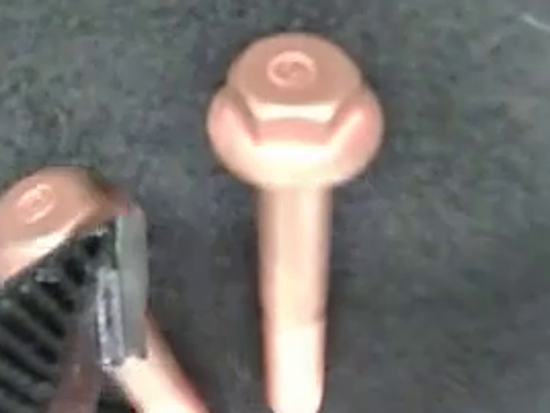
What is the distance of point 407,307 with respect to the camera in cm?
13.9

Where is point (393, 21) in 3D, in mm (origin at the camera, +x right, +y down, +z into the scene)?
(14, -21, 106)

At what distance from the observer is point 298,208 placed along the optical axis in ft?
0.379

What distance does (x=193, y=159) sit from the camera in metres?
0.122

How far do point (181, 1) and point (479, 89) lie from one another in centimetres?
3.7

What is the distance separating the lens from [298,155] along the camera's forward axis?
0.342 feet

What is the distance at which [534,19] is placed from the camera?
0.345 ft

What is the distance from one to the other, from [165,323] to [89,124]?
40 mm

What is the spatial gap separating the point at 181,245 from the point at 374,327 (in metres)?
0.032

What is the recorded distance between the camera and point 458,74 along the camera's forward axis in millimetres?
111

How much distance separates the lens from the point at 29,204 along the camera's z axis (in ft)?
0.405

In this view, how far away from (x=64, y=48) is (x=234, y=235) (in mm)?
37

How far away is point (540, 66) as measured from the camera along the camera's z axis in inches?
4.31

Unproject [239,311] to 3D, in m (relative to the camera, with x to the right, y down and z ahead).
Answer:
(-0.005, 0.016, 0.142)

